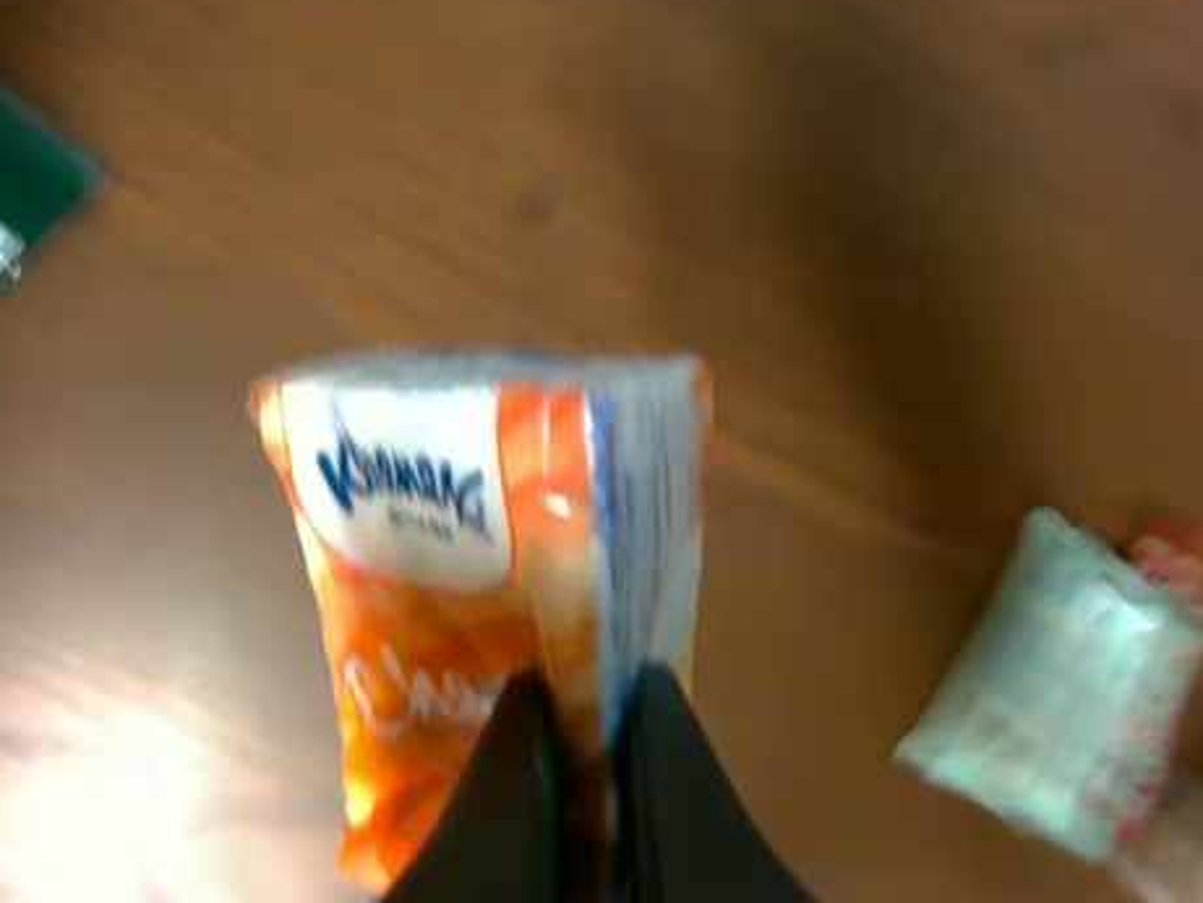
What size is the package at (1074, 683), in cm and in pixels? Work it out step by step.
Physical span ≈ 13.2 cm
Opposite edges: (1000, 815), (1137, 572)
Span in the image = sqrt((1137 - 1000)^2 + (815 - 572)^2) = 279 px
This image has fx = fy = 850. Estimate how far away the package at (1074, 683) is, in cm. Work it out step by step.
Depth = focal length * physical span / span in the image = 850 * 13.2 / 279 = 40.2 cm
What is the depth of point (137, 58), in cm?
34.4
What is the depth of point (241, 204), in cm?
34.9
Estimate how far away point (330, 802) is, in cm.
34.5
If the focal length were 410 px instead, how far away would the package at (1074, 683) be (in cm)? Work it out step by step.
Depth = focal length * physical span / span in the image = 410 * 13.2 / 279 = 19.4 cm
